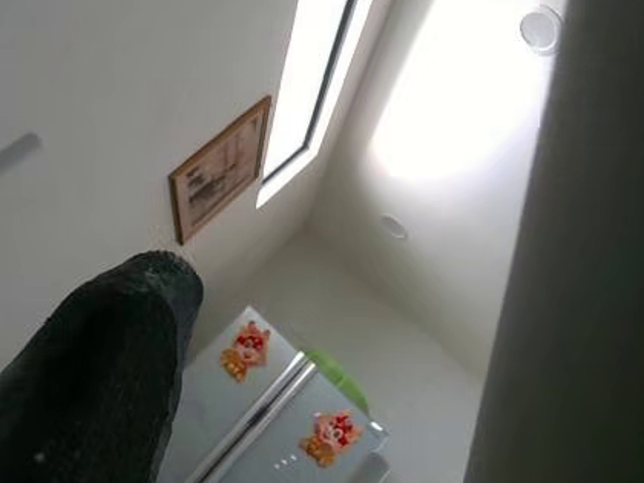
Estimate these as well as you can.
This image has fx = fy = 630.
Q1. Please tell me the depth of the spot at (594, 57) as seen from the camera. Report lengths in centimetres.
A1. 7.6cm

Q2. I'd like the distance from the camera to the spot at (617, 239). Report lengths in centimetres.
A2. 5.6cm

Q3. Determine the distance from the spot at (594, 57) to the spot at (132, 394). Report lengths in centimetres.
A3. 6.9cm

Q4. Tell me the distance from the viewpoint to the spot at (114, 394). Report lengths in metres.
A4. 0.071m

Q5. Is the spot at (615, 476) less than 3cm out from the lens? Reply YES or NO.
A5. NO

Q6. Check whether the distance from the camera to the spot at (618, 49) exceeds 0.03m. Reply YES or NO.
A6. YES

